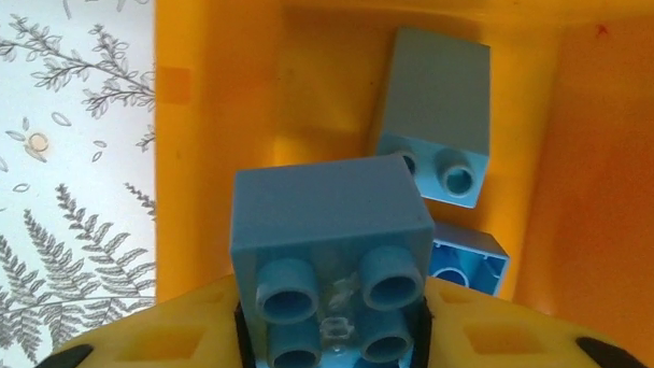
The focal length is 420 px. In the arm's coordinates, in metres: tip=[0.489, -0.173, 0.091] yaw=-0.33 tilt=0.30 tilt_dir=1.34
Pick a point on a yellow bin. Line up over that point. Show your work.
Yellow bin: pixel (181, 88)
Spot straight below the gripper: (333, 297)
Gap right in the picture ≈ -0.028 m
Gap up in the picture ≈ 0.048 m
Picture right, in the arm's axes = (cos(yaw), sin(yaw)) = (cos(-0.33), sin(-0.33)) = (0.946, -0.324)
Picture up, in the arm's axes = (-sin(yaw), cos(yaw)) = (0.324, 0.946)
Move = gap right × picture right + gap up × picture up = -0.028 × (0.946, -0.324) + 0.048 × (0.324, 0.946) = (-0.011, 0.054) m
Target = tip + move = (0.489, -0.173) + (-0.011, 0.054) = (0.478, -0.119) m
Length of the move = √((-0.011)² + 0.054²) = 0.055 m
Already lined up (within 0.02 m)? 0.055 ≥ 0.02, so no
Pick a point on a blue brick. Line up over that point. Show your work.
Blue brick: pixel (327, 225)
Spot straight below the gripper: (333, 297)
Gap right in the picture ≈ 0.000 m
Gap up in the picture ≈ 0.025 m
Picture right, in the arm's axes = (cos(yaw), sin(yaw)) = (cos(-0.33), sin(-0.33)) = (0.946, -0.324)
Picture up, in the arm's axes = (-sin(yaw), cos(yaw)) = (0.324, 0.946)
Move = gap right × picture right + gap up × picture up = 0.000 × (0.946, -0.324) + 0.025 × (0.324, 0.946) = (0.008, 0.024) m
Target = tip + move = (0.489, -0.173) + (0.008, 0.024) = (0.497, -0.149) m
Length of the move = √(0.008² + 0.024²) = 0.025 m
Already lined up (within 0.02 m)? 0.025 ≥ 0.02, so no
